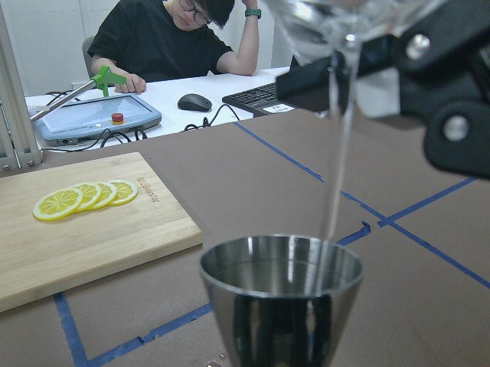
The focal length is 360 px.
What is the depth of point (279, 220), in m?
0.474
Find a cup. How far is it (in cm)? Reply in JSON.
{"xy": [345, 18], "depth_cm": 8.5}
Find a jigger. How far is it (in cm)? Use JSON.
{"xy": [281, 299], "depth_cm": 9.5}
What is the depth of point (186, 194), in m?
0.514
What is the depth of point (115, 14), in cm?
134.8
